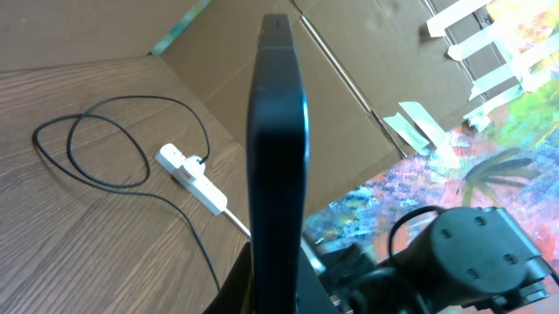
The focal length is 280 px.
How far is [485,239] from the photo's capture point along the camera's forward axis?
0.189 metres

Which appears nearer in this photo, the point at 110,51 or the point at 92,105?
the point at 92,105

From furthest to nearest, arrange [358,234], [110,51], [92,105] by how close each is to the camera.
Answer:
[358,234]
[110,51]
[92,105]

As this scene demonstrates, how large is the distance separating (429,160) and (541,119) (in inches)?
14.43

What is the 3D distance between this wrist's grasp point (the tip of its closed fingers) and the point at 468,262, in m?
0.154

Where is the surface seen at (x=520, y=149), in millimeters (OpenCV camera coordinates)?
(838, -27, 982)

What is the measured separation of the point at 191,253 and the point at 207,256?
4.0cm

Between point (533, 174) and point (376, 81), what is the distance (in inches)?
26.48

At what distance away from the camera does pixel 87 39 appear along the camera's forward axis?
580 mm

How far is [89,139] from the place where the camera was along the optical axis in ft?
1.743

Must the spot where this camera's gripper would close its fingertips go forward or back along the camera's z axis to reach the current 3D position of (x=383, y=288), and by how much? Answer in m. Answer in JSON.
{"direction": "forward", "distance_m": 0.126}

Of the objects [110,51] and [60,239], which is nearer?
[60,239]

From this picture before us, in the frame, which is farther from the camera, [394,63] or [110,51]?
[394,63]

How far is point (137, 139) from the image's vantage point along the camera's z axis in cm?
63.4

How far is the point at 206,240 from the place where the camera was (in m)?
0.620

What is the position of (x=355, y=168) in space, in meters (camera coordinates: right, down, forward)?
(0.277, 0.042, 1.044)

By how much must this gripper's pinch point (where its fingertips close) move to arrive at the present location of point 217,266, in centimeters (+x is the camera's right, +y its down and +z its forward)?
(-13.3, 19.8, 50.5)

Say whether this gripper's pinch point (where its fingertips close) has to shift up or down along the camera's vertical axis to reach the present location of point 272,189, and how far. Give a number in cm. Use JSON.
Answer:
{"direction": "up", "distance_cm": 2.8}

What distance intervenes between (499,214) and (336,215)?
0.980 m

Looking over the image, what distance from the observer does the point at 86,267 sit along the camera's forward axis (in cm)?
39.9

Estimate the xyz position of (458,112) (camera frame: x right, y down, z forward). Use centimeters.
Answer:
(60.0, -15.3, 94.7)

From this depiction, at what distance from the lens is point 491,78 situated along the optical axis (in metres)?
0.899

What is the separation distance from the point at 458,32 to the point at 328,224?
810mm

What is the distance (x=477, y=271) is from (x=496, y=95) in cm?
98.0

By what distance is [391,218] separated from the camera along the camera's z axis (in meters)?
1.145

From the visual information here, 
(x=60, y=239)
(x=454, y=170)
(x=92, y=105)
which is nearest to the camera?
(x=60, y=239)

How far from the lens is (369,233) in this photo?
1.182m
